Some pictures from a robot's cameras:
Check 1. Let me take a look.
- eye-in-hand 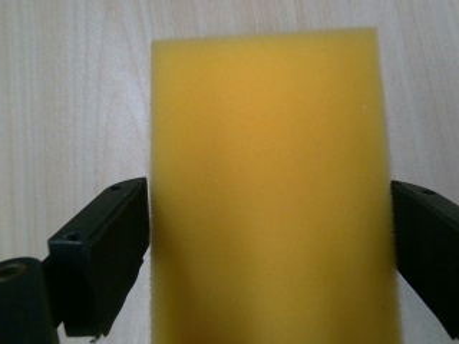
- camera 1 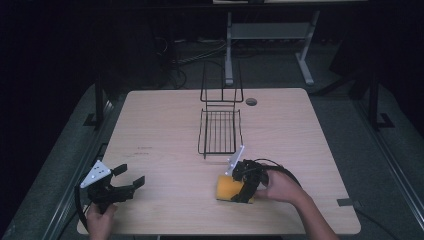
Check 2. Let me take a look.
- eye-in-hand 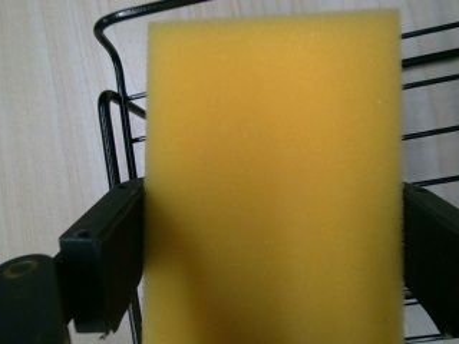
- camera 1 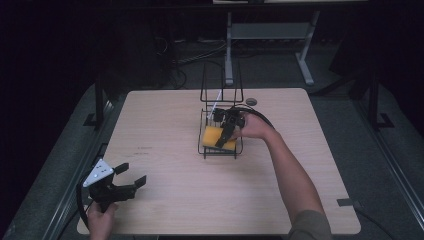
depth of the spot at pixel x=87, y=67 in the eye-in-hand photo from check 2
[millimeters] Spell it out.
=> one hundred sixty-three millimetres
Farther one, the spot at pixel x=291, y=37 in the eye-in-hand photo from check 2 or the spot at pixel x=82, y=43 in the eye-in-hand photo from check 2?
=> the spot at pixel x=82, y=43 in the eye-in-hand photo from check 2
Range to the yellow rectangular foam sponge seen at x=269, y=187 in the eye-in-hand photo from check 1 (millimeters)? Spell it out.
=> seventy-nine millimetres
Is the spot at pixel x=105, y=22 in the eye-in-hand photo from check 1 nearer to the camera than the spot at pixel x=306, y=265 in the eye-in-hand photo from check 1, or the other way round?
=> the spot at pixel x=306, y=265 in the eye-in-hand photo from check 1
